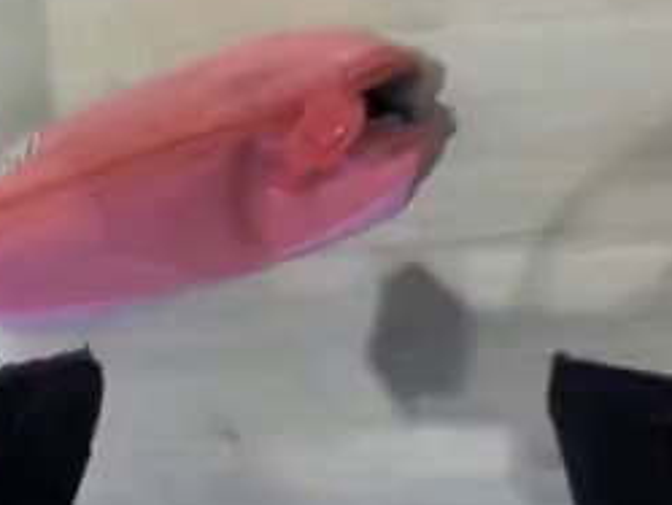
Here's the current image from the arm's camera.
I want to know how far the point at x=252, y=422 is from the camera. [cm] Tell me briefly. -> Looking through the camera, the point at x=252, y=422 is about 43 cm away.
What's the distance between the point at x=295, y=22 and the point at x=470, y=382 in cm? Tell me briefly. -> distance from the point at x=295, y=22 to the point at x=470, y=382 is roughly 17 cm
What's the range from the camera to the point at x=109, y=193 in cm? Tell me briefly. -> In camera coordinates, the point at x=109, y=193 has a depth of 35 cm.
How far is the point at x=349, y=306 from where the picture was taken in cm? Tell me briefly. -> The point at x=349, y=306 has a depth from the camera of 42 cm.
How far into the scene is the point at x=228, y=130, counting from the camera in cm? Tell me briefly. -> In camera coordinates, the point at x=228, y=130 has a depth of 33 cm.
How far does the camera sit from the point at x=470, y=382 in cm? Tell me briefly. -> The camera is separated from the point at x=470, y=382 by 41 cm.
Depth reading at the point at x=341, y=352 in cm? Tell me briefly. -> The point at x=341, y=352 lies at roughly 42 cm from the camera.
